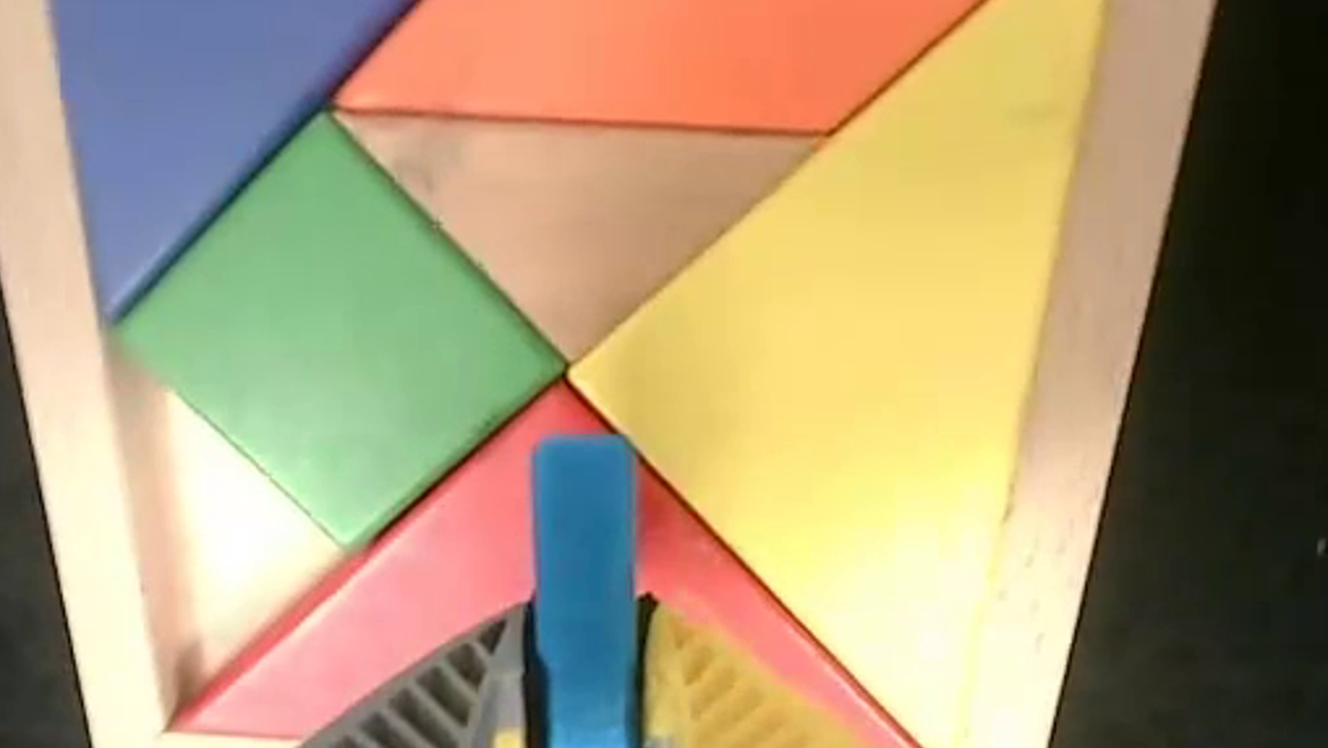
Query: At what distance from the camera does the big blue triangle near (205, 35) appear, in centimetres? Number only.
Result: 12.0
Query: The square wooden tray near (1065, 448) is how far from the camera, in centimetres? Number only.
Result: 13.3
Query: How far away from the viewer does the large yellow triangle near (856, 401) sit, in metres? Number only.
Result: 0.133
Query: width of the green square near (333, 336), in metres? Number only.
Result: 0.037
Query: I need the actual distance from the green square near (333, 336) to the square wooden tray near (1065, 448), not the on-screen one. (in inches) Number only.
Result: 3.3
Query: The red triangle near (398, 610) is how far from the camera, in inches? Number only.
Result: 5.8
